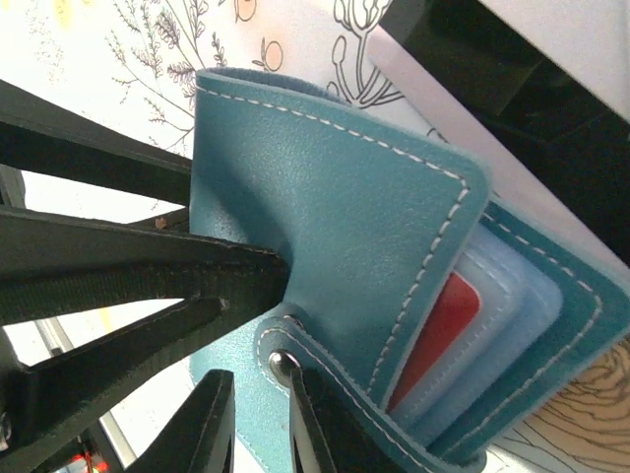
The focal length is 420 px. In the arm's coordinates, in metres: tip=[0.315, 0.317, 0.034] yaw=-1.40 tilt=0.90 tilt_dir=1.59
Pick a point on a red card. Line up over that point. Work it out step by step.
Red card: pixel (444, 330)
Spot straight below the gripper: (284, 382)
Offset right in the picture ≈ 0.033 m
Offset up in the picture ≈ 0.026 m
Picture right, in the arm's axes = (cos(yaw), sin(yaw)) = (cos(-1.40), sin(-1.40)) = (0.170, -0.985)
Picture up, in the arm's axes = (-sin(yaw), cos(yaw)) = (0.985, 0.170)
Move = offset right × picture right + offset up × picture up = 0.033 × (0.170, -0.985) + 0.026 × (0.985, 0.170) = (0.031, -0.028) m
New position = tip + move = (0.315, 0.317) + (0.031, -0.028) = (0.346, 0.289) m
Length of the move = √(0.031² + (-0.028)²) = 0.042 m
Lined up before moving (within 0.02 m)? 0.042 ≥ 0.02, so no
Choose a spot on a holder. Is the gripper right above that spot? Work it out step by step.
Holder: pixel (314, 177)
Spot straight below the gripper: (284, 382)
Offset right in the picture ≈ 0.007 m
Offset up in the picture ≈ 0.048 m
Picture right, in the arm's axes = (cos(yaw), sin(yaw)) = (cos(-1.40), sin(-1.40)) = (0.170, -0.985)
Picture up, in the arm's axes = (-sin(yaw), cos(yaw)) = (0.985, 0.170)
Move = offset right × picture right + offset up × picture up = 0.007 × (0.170, -0.985) + 0.048 × (0.985, 0.170) = (0.048, 0.001) m
New position = tip + move = (0.315, 0.317) + (0.048, 0.001) = (0.363, 0.318) m
Length of the move = √(0.048² + 0.001²) = 0.048 m
Lined up (within 0.02 m)? 0.048 ≥ 0.02, so no
